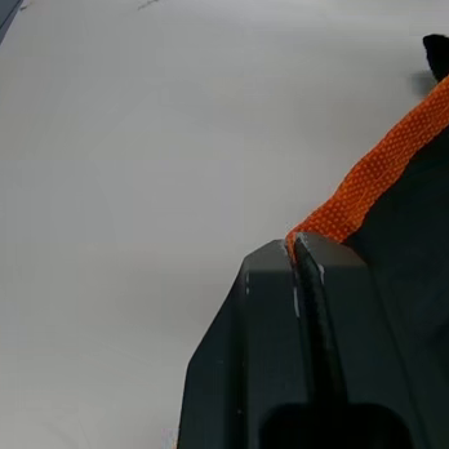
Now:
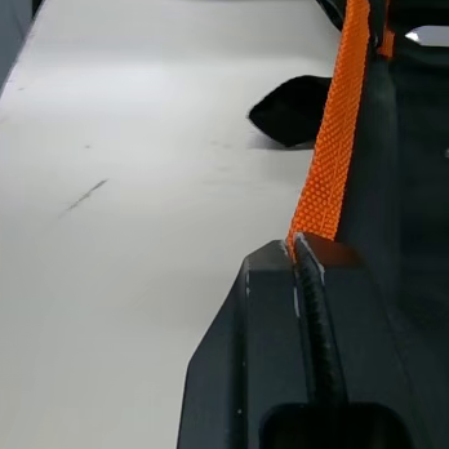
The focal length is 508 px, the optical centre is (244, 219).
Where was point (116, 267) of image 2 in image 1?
[183, 59]
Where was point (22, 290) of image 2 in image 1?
[95, 66]
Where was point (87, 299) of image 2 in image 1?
[154, 81]
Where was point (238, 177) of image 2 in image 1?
[303, 3]
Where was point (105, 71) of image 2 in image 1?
out of view
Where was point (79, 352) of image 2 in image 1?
[144, 120]
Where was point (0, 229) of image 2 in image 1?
[76, 13]
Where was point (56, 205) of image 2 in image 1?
[129, 2]
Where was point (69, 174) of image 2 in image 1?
out of view
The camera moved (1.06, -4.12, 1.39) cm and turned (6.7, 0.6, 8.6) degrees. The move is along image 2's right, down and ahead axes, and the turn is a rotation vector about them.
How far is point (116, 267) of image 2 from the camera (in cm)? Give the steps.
In image 1: (183, 59)
Lens distortion: small
Without the rotation = (183, 59) rotated by (-6.7, -0.6, -8.6) degrees = (161, 133)
Parallax in y = 133 - 267 = -134 px
Pixels from centre = 133 - 219 = -86 px
Depth = (focal length * move down - pixels from centre * move ahead) / parallax = (508 * (-4.12) - (-86) * 1.39) / (-134) = (-2092.96 - (-119.54)) / (-134) = -1973.42 / (-134) = 14.7 cm
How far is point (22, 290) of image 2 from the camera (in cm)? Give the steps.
In image 1: (95, 66)
Lens distortion: small
Without the rotation = (95, 66) rotated by (-6.7, -0.6, -8.6) degrees = (77, 152)
Parallax in y = 152 - 290 = -138 px
Pixels from centre = 152 - 219 = -67 px
Depth = (focal length * move down - pixels from centre * move ahead) / parallax = (508 * (-4.12) - (-67) * 1.39) / (-138) = (-2092.96 - (-93.13)) / (-138) = -1999.83 / (-138) = 14.5 cm
